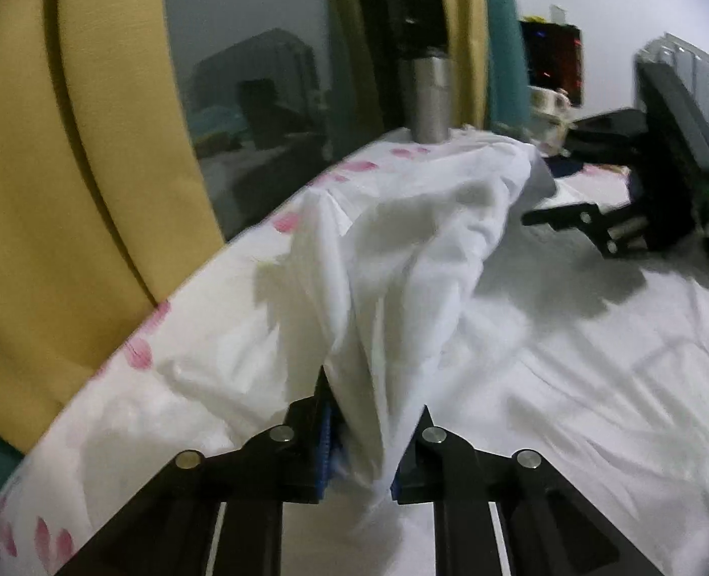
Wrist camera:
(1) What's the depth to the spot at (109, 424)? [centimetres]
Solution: 16.2 cm
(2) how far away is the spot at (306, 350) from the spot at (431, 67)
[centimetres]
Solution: 45.1 cm
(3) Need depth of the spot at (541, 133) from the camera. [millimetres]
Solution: 862 mm
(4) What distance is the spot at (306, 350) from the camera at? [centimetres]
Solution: 19.4 cm
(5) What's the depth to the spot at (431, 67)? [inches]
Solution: 15.2 in
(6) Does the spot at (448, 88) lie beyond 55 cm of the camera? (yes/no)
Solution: no
